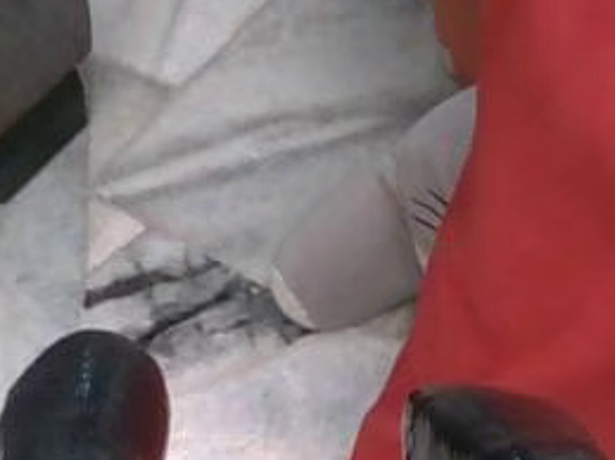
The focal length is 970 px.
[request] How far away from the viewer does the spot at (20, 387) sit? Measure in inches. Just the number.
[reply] 3.6
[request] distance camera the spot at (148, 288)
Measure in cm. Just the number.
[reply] 79.8
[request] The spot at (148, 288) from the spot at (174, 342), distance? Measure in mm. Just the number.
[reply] 60
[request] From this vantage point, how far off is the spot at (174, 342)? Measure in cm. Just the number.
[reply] 76.3
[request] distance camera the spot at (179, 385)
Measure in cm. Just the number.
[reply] 74.0
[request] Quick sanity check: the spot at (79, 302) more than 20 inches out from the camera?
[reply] yes
